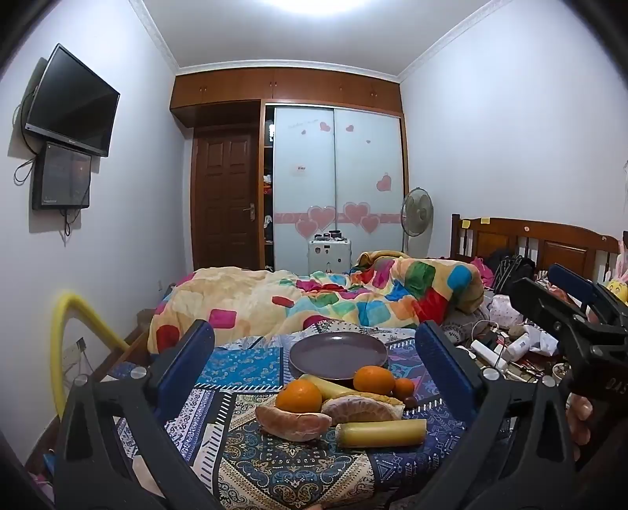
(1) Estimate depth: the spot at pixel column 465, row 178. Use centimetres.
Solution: 155 cm.
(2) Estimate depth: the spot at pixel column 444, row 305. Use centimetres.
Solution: 74 cm.
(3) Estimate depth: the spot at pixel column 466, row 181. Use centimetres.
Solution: 154 cm.
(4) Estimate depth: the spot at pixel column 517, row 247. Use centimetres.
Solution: 111 cm.
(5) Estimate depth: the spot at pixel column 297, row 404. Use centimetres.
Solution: 27 cm.
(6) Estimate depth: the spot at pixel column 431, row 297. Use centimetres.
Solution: 80 cm.
